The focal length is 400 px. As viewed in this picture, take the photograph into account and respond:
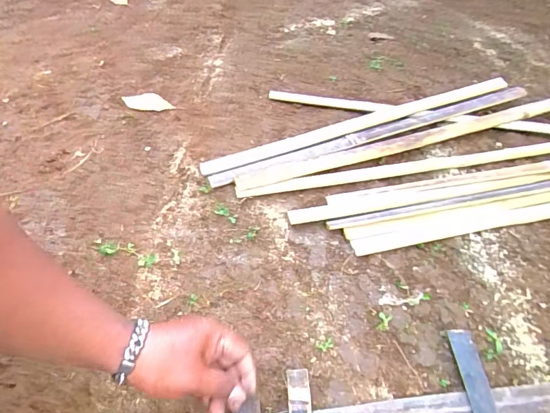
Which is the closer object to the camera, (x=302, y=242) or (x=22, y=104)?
(x=302, y=242)

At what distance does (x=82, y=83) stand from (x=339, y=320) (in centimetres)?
79.0

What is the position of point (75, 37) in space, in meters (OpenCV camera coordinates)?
(-0.536, -0.454, 1.083)

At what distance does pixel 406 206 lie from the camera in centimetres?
62.6

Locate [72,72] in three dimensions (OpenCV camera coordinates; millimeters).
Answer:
(-481, -318, 960)

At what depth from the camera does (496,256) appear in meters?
0.575

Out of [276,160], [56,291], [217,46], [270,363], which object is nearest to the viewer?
[56,291]

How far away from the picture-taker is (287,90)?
891 millimetres

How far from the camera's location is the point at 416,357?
482 mm

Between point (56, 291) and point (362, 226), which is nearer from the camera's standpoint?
point (56, 291)

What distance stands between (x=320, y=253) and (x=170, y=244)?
0.746ft

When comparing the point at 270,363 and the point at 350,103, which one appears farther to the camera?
the point at 350,103

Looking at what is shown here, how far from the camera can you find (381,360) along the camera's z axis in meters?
0.480

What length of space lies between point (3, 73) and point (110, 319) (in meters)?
0.877

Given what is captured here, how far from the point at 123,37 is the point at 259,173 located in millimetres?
676

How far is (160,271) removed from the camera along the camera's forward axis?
22.92 inches

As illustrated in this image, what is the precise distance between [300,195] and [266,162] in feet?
0.308

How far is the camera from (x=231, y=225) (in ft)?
2.093

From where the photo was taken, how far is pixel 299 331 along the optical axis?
0.510m

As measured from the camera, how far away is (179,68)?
0.962 m

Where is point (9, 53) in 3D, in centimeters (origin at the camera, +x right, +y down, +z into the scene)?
(-67.6, -38.9, 102.8)

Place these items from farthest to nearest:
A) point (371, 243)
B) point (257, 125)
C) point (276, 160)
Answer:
1. point (257, 125)
2. point (276, 160)
3. point (371, 243)

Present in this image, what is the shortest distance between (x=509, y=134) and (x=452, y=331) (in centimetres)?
44.6
